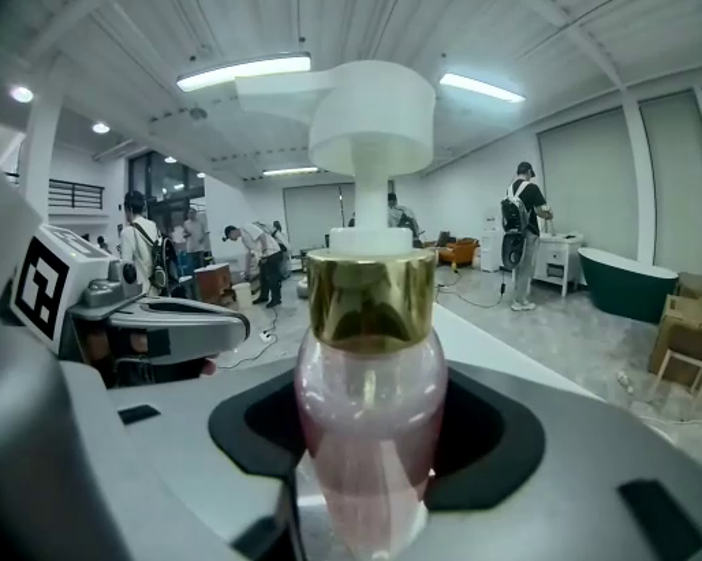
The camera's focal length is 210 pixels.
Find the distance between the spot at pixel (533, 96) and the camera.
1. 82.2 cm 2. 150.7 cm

2.

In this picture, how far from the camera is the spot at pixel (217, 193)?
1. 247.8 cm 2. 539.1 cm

2.

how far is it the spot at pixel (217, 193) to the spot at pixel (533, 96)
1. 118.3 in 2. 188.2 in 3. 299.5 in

3.

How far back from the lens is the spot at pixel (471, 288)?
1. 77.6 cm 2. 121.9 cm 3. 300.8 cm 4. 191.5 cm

3.

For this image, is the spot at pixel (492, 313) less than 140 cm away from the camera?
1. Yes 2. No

2.

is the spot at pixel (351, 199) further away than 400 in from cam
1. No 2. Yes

1.

